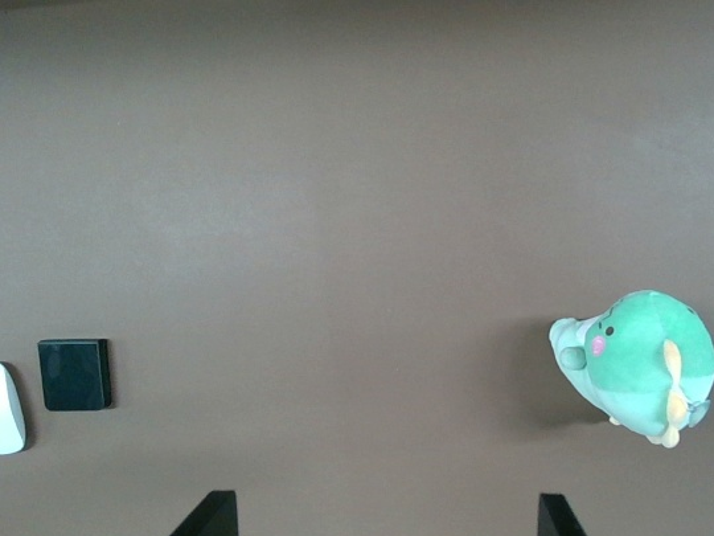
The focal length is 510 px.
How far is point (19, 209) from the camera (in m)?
0.588
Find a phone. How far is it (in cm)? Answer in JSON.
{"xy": [73, 372], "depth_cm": 59.1}
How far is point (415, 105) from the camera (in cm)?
56.1
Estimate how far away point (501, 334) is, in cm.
58.8
